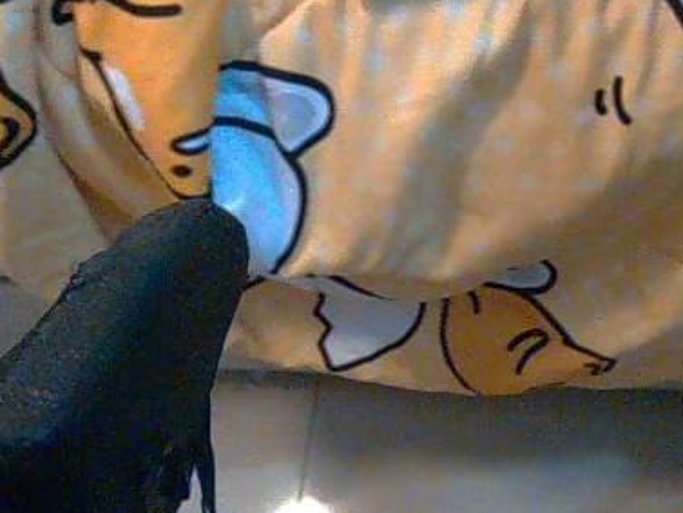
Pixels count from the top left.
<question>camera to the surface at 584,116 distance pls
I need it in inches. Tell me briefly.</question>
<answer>I'd estimate 15.0 in.</answer>
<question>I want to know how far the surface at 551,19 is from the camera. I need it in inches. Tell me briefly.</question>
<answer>I'd estimate 14.3 in.</answer>
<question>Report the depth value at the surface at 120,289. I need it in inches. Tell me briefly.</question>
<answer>The surface at 120,289 sits about 3.0 in away.</answer>
